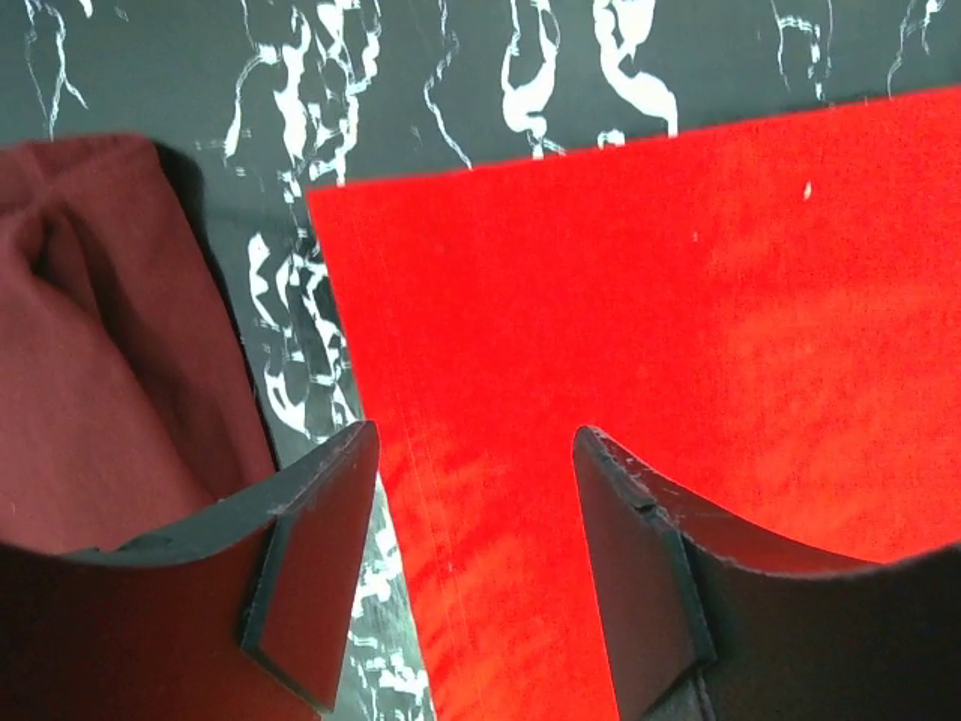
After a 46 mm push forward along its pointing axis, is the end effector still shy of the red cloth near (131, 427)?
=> nope
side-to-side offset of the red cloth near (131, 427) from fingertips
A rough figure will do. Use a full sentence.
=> Relative to the jaws, the side-to-side position of the red cloth near (131, 427) is 119 mm to the left.
